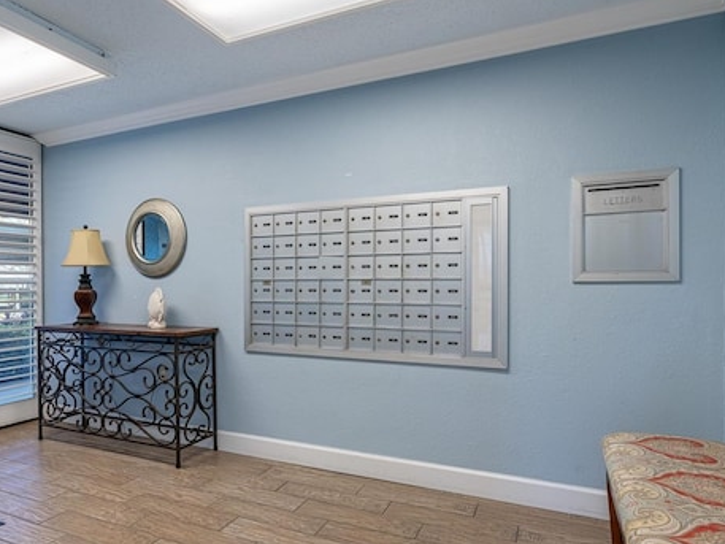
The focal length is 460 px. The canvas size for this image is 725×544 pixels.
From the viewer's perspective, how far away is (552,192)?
7.85 feet

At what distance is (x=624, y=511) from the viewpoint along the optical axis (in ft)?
4.37

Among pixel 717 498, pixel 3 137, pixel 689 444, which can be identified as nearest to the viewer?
pixel 717 498

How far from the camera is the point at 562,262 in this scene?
2370mm

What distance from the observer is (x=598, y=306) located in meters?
2.30

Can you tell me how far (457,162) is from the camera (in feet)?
8.44

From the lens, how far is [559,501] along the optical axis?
232cm

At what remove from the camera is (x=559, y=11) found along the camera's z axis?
223 centimetres

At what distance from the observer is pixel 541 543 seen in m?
2.02

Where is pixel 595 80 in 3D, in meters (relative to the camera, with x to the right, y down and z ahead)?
(1.13, -0.93, 2.33)

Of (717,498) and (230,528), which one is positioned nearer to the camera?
(717,498)

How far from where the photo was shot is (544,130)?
7.92 ft

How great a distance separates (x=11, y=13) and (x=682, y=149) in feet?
10.1

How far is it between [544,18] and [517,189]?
80cm

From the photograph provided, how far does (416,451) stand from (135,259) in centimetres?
247

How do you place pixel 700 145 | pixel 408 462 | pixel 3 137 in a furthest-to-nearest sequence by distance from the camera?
1. pixel 3 137
2. pixel 408 462
3. pixel 700 145

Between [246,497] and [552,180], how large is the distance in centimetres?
231

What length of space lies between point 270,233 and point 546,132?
171cm

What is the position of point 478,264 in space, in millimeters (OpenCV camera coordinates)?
(619, -40, 2518)

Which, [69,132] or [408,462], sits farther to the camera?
[69,132]

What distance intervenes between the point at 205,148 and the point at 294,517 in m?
2.44

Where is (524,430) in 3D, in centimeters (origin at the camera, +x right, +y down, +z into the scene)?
(83, 82, 240)

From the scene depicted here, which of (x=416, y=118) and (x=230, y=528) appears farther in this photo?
(x=416, y=118)
